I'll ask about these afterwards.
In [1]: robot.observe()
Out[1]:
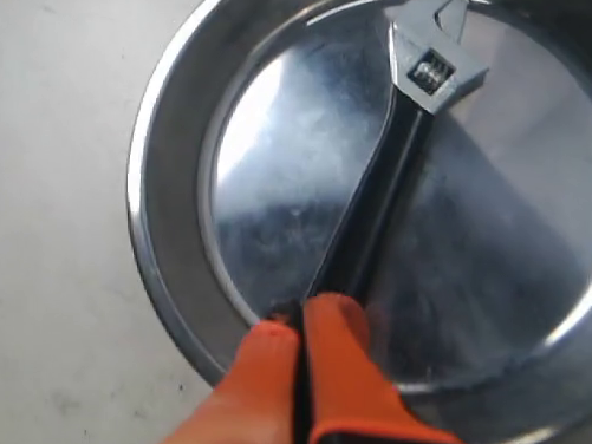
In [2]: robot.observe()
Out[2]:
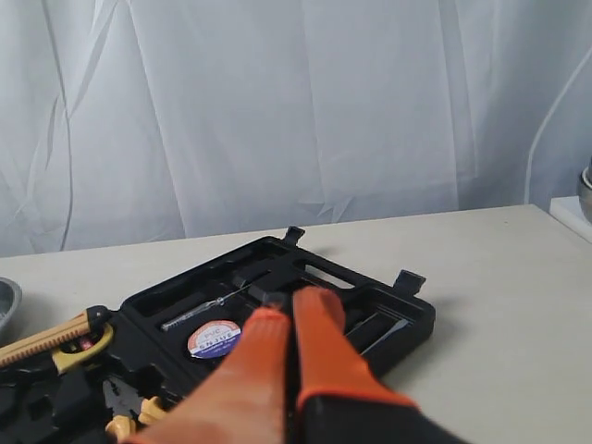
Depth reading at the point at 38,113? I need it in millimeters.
Roughly 728 millimeters
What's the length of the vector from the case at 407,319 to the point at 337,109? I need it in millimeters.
Roughly 382 millimeters
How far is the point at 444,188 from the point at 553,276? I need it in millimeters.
Roughly 282 millimeters
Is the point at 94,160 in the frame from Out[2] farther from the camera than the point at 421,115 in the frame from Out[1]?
Yes
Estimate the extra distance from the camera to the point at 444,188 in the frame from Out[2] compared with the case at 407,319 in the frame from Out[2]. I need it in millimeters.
Roughly 328 millimeters
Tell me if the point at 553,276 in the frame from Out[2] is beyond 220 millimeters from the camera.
Yes
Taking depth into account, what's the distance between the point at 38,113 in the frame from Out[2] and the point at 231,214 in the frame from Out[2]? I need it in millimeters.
Roughly 342 millimeters
